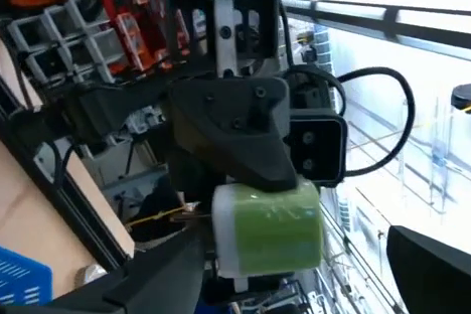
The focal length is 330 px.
width across the green block (cm) = 3.3
the green block observed depth (cm) = 9.7
